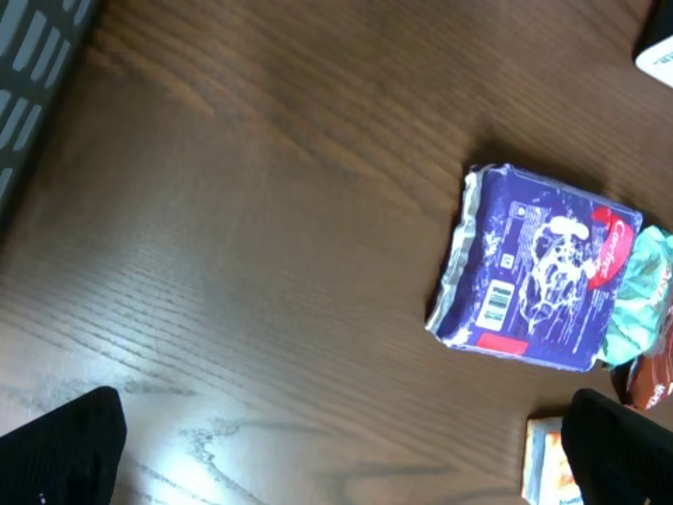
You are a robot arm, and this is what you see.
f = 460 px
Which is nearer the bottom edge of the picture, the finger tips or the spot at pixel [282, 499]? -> The spot at pixel [282, 499].
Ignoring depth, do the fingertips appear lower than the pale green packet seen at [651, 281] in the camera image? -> Yes.
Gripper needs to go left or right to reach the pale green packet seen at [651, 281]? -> Right.
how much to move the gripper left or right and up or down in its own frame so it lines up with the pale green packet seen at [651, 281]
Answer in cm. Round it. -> 24 cm to the right, 10 cm down.
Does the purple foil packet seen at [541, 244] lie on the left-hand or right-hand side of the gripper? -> Right.
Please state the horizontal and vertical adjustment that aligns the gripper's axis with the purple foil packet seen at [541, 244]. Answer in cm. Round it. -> 13 cm to the right, 5 cm down.
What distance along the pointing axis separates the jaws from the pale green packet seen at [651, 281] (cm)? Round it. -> 23 cm.
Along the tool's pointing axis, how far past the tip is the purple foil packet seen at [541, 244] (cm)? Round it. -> 20 cm.
